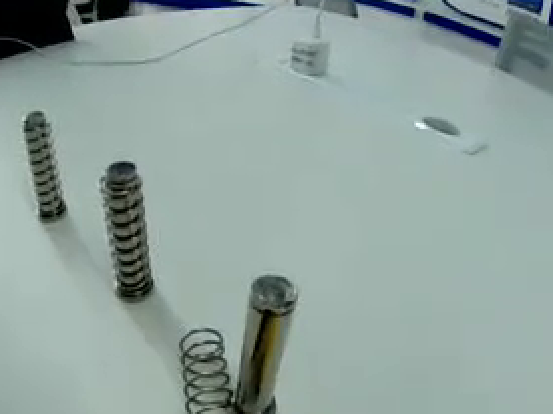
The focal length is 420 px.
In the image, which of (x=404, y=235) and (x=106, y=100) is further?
(x=106, y=100)

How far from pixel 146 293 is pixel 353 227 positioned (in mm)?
115

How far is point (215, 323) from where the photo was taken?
15.8cm

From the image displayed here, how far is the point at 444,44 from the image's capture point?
1.964 m

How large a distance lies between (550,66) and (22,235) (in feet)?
3.196

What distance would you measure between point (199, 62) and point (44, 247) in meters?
0.351

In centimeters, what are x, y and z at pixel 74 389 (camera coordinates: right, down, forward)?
(-6.8, 6.2, 12.2)

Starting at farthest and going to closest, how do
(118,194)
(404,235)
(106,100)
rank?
(106,100) → (404,235) → (118,194)

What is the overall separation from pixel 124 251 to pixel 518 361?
0.175 meters

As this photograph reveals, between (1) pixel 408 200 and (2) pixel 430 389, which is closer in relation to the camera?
(2) pixel 430 389

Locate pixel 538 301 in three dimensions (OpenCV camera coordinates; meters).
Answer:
(0.144, 0.046, 0.192)

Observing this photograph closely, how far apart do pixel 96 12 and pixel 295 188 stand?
90.98 inches

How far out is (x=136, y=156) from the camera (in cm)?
26.5

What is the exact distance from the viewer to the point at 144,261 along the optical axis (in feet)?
0.515

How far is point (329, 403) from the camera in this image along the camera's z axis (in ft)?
0.440

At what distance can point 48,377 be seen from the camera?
4.87 inches

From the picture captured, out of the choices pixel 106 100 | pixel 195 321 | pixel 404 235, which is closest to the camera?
pixel 195 321

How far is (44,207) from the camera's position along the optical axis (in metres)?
0.195

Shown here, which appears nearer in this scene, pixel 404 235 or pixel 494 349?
pixel 494 349

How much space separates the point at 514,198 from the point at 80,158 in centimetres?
31.4

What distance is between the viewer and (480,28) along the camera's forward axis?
178.0 cm

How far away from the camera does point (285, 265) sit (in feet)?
0.631

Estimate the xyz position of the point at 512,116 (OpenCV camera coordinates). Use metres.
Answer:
(0.317, -0.125, 0.490)
